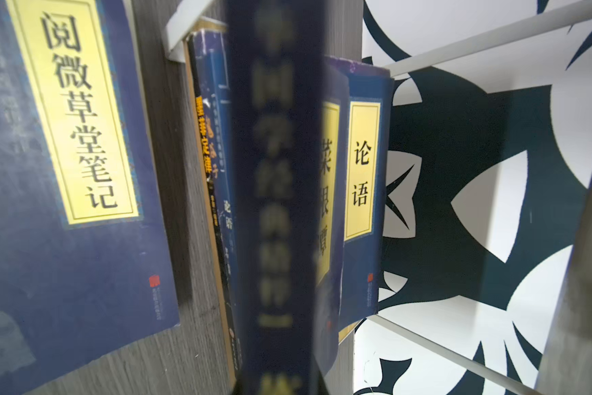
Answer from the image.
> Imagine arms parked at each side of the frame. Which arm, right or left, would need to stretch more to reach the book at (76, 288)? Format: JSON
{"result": "right"}
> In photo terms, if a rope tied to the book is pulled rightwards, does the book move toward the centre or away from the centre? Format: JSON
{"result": "toward the centre"}
